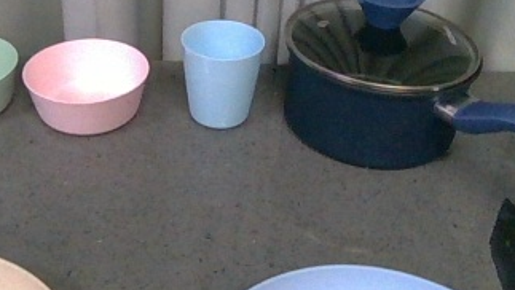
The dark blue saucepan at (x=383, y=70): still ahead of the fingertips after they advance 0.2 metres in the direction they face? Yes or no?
Yes
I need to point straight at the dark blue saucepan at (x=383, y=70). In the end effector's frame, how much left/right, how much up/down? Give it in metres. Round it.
You'd move 0.16 metres to the right and 0.19 metres down.
